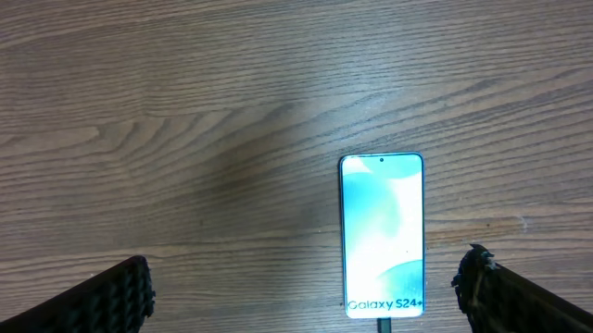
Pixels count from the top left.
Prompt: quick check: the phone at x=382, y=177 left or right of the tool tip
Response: For the phone at x=382, y=177, it's right.

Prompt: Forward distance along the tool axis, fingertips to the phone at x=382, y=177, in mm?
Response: I'd say 170 mm.

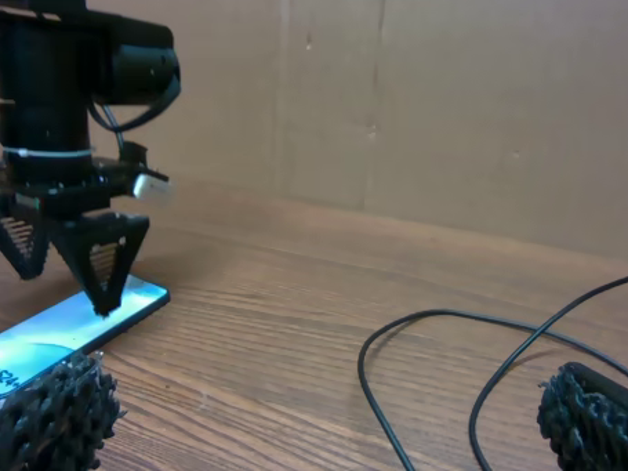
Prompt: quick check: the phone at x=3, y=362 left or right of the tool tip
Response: For the phone at x=3, y=362, it's left.

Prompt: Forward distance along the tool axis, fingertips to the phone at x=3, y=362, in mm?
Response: I'd say 189 mm.

